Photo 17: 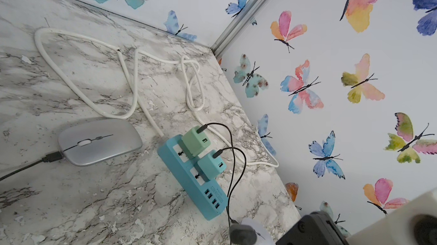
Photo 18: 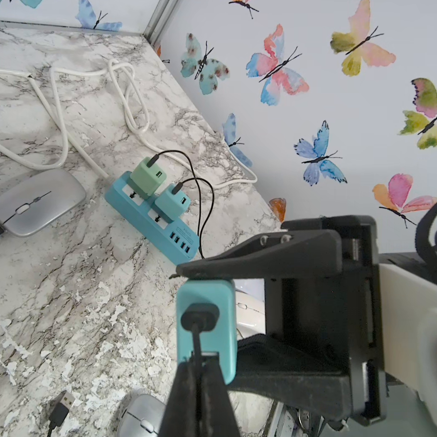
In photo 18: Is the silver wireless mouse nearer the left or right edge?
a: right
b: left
b: left
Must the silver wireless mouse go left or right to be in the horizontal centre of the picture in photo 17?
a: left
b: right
b: right
